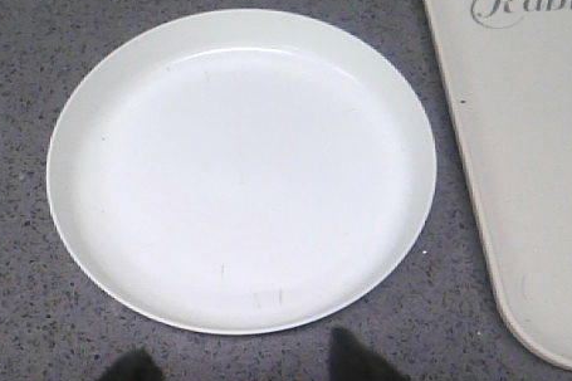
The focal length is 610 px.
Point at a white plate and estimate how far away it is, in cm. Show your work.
Position in the image: (243, 171)
Endpoints: (47, 172), (435, 172)
Span in the image = 435 - 47 = 388 px
Real span: about 18.2 cm
Depth = focal length * real span / span in the image = 610 * 18.2 / 388 = 28.6 cm
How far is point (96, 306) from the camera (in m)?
0.28
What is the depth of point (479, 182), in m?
0.30
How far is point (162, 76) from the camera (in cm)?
33.9
